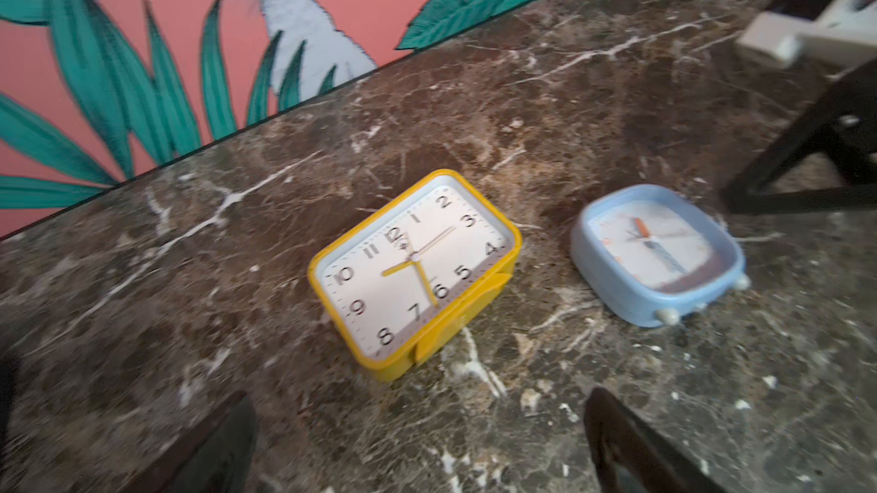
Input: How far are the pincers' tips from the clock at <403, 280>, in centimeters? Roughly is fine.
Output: 16 centimetres
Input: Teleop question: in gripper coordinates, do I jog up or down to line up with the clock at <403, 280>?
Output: down
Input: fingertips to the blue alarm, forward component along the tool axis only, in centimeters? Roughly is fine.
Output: 14 centimetres
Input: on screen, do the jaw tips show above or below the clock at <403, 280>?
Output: below
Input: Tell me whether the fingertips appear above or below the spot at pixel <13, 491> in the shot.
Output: above
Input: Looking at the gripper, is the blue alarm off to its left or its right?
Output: right
